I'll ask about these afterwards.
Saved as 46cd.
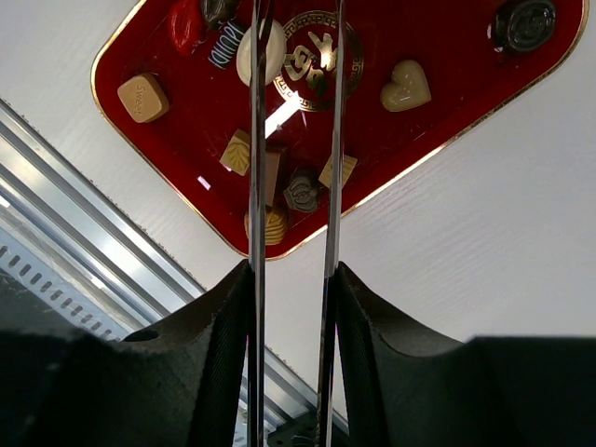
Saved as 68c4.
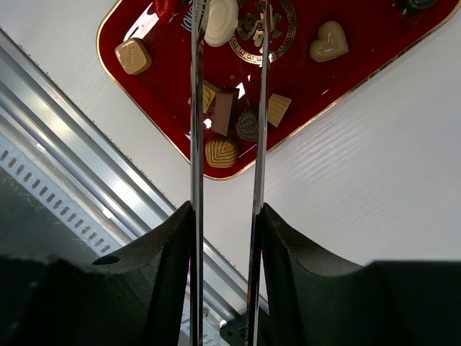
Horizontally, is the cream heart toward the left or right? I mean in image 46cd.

right

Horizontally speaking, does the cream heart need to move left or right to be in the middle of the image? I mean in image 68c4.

left

